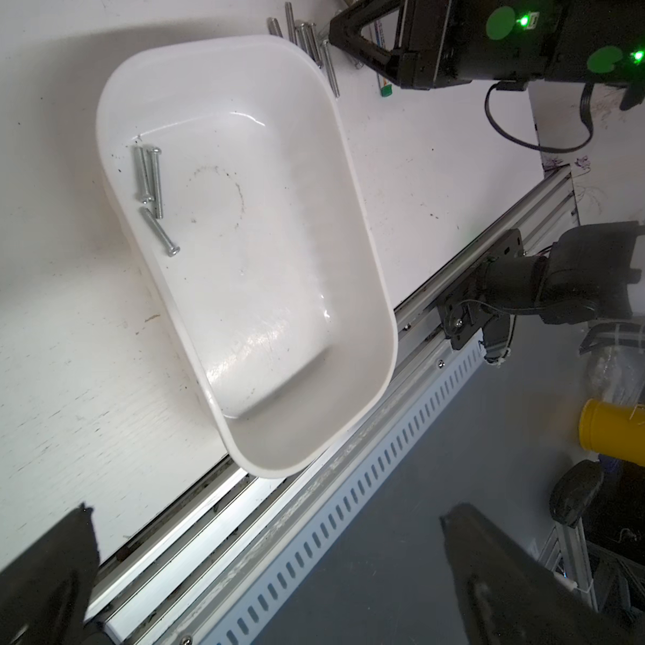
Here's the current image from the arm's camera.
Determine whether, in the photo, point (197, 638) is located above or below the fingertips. below
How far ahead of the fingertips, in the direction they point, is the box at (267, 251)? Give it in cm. ~22.1 cm
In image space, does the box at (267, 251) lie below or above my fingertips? above
